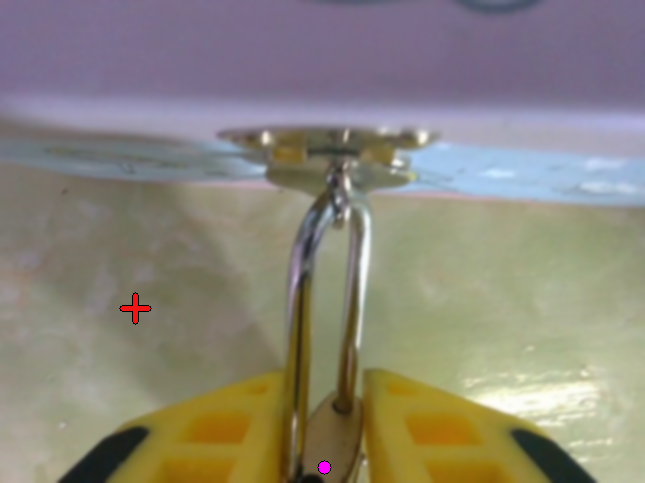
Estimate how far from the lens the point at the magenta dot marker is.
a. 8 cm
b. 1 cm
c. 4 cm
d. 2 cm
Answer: a.
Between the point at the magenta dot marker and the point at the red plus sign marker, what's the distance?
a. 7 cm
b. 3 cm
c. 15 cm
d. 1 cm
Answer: a.
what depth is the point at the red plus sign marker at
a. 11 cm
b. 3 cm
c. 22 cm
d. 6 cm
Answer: a.
